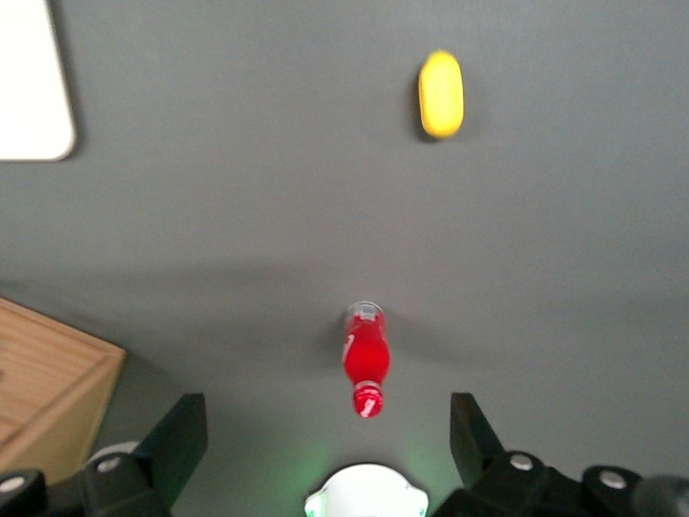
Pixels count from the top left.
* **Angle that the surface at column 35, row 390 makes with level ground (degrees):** 86
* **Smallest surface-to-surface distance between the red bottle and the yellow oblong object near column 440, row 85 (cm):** 21.0
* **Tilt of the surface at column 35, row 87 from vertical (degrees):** 90
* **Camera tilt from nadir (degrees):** 17
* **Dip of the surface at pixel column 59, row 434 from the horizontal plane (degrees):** 87
